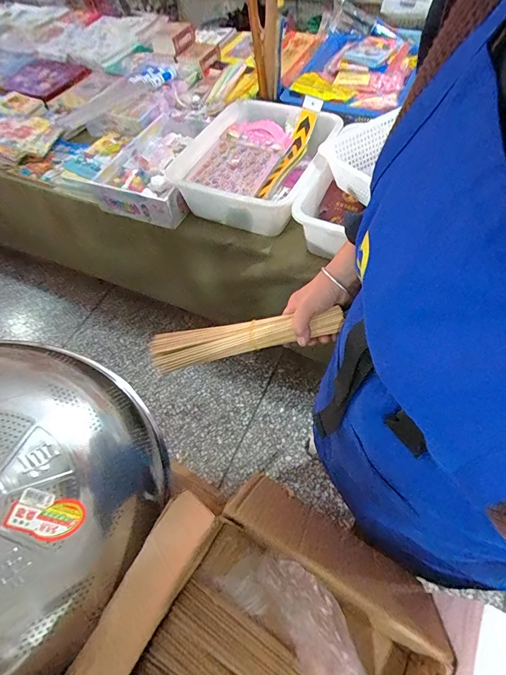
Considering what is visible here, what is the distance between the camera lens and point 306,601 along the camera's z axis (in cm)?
42.2

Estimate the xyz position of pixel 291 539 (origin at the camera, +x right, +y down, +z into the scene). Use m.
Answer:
(0.051, 0.267, 0.482)

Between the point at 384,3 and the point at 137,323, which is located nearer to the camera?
the point at 137,323

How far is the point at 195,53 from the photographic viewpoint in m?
1.43

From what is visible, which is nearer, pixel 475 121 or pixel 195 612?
pixel 475 121

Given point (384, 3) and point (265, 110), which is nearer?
point (265, 110)

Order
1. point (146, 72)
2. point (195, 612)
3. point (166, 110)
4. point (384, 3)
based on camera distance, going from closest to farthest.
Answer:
1. point (195, 612)
2. point (166, 110)
3. point (146, 72)
4. point (384, 3)

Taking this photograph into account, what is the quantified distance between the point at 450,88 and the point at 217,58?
1.64 meters

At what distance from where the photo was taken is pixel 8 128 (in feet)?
3.86

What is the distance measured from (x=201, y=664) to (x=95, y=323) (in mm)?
1277

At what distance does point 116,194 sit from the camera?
38.04 inches

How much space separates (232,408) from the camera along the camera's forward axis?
129.3cm

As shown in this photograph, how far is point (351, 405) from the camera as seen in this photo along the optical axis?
35.5cm

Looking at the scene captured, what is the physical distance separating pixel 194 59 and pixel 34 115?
2.073 feet

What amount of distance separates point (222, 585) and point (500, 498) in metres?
0.49

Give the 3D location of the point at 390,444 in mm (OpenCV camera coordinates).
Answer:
(125, 96, 329)

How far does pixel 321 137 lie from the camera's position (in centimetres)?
106.4

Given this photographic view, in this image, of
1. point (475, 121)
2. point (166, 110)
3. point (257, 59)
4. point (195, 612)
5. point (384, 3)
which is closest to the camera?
point (475, 121)

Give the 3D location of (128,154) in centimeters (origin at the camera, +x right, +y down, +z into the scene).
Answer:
(-37.7, -55.6, 110.3)

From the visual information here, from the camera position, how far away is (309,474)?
116.4 centimetres

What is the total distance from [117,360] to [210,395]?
40.1 centimetres

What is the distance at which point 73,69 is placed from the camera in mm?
1453

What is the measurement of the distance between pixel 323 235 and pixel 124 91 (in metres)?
1.05
